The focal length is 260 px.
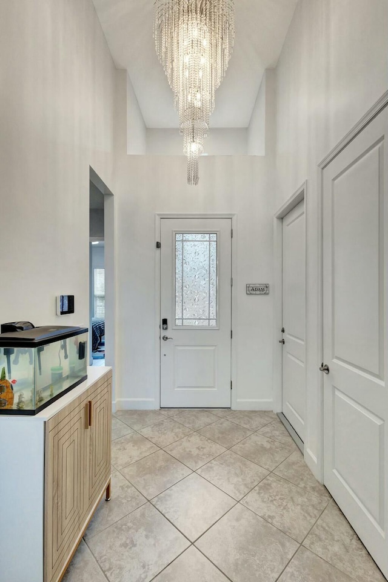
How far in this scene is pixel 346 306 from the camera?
1.62 m

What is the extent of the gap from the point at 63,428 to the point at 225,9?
9.91 ft

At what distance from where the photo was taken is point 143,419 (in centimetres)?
281

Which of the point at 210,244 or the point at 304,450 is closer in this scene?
the point at 304,450

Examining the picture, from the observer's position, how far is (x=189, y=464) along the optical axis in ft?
6.84

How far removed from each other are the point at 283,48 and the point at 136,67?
1.62 meters

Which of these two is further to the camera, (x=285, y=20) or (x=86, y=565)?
(x=285, y=20)

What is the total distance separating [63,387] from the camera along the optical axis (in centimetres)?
125

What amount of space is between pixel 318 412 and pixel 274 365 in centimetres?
103

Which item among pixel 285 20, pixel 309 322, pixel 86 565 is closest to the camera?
pixel 86 565

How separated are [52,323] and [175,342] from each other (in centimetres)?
161

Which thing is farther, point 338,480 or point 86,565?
point 338,480

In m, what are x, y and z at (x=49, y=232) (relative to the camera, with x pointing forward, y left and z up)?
(1.63, 0.90, 0.36)

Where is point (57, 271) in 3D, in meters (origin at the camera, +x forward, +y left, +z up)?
(1.74, 0.90, 0.13)

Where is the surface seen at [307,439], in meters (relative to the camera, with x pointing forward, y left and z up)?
(2.11, -0.91, -1.19)

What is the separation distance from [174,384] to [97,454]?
63.3 inches

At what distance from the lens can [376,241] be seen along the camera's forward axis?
1341 millimetres

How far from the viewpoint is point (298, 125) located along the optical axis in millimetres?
2314

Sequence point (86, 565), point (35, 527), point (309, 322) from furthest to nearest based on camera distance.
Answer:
point (309, 322) > point (86, 565) > point (35, 527)

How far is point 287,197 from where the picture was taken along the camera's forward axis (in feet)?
8.48

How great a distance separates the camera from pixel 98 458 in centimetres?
153

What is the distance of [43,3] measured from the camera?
155 cm

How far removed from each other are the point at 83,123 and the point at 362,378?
2.69 m
